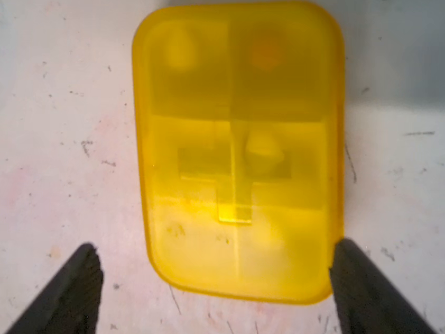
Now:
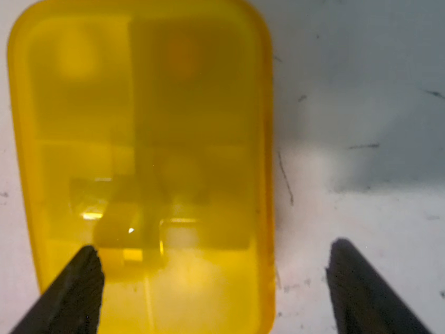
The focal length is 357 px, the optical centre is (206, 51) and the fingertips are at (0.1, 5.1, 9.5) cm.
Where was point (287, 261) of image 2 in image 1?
[351, 228]
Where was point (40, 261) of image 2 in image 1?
[149, 215]
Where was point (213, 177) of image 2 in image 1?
[292, 147]
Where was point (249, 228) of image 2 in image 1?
[323, 193]
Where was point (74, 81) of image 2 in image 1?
[179, 71]
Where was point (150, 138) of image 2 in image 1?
[243, 117]
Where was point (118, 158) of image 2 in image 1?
[218, 131]
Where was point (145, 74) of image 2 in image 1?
[240, 64]
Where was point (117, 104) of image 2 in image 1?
[217, 90]
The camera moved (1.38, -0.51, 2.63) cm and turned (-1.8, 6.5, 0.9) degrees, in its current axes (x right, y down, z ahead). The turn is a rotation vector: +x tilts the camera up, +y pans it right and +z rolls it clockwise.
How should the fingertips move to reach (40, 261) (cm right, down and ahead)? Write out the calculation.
In image 1: (149, 215)
Lens distortion: small
With the camera's turn undone = (149, 215) rotated by (1.8, -6.5, -0.9) degrees = (110, 207)
Parallax in x = 110 - 40 = 70 px
Pixels from centre = 110 - 206 = -96 px
Depth = (focal length × move right - pixels from centre × move ahead) / parallax = (357 × 1.38 - (-96) × 2.63) / 70 = (492.66 - (-252.48)) / 70 = 745.14 / 70 = 10.6 cm
Right of the camera ≈ -4.9 cm
Down from the camera ≈ 5.8 cm
From the fingertips = (right, down, depth) - fingertips = (-4.9, 5.8, 10.6) - (0.1, 5.1, 9.5) = (-5.0, 0.7, 1.1) cm
Is that point where the fingertips would close? maybe
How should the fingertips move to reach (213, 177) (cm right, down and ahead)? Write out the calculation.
In image 1: (292, 147)
Lens distortion: small
With the camera's turn undone = (292, 147) rotated by (1.8, -6.5, -0.9) degrees = (251, 132)
Parallax in y = 132 - 177 = -45 px
Pixels from centre = 132 - 51 = 81 px
Depth = (focal length × move down - pixels from centre × move ahead) / parallax = (357 × (-0.51) - 81 × 2.63) / (-45) = (-182.07 - 213.03) / (-45) = -395.1 / (-45) = 8.8 cm
Right of the camera ≈ 0.2 cm
Down from the camera ≈ 2.9 cm
From the fingertips = (right, down, depth) - fingertips = (0.2, 2.9, 8.8) - (0.1, 5.1, 9.5) = (0.1, -2.2, -0.7) cm
Is that point where the fingertips would close? no
